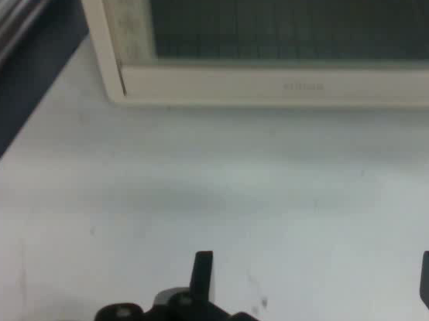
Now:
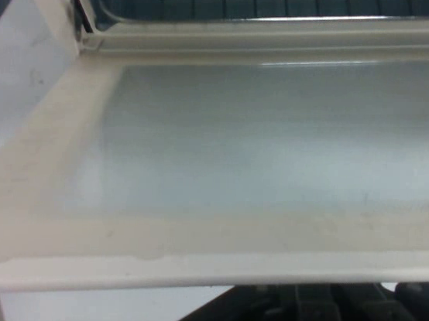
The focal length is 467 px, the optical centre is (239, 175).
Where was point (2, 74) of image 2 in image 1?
[63, 109]
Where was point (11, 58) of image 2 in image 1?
[69, 99]
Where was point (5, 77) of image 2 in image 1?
[65, 111]
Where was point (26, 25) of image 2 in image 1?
[81, 78]
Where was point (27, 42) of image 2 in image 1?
[81, 89]
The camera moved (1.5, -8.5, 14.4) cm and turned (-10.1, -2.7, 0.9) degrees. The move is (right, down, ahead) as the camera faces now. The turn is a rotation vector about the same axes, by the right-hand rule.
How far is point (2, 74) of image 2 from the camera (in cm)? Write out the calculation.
In image 1: (63, 109)
Lens distortion: small
Corrected for the turn = (63, 109) rotated by (10.1, 2.7, -0.9) degrees = (79, 27)
Parallax in x = 79 - 2 = 77 px
Pixels from centre = 79 - 239 = -160 px
Depth = (focal length * move right - pixels from centre * move ahead) / parallax = (467 * 1.5 - (-160) * 14.4) / 77 = (700.5 - (-2304)) / 77 = 3004.5 / 77 = 39.0 cm
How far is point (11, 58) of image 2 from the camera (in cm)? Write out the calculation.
In image 1: (69, 99)
Lens distortion: small
Corrected for the turn = (69, 99) rotated by (10.1, 2.7, -0.9) degrees = (85, 16)
Parallax in x = 85 - 11 = 74 px
Pixels from centre = 85 - 239 = -154 px
Depth = (focal length * move right - pixels from centre * move ahead) / parallax = (467 * 1.5 - (-154) * 14.4) / 74 = (700.5 - (-2217.6)) / 74 = 2918.1 / 74 = 39.4 cm
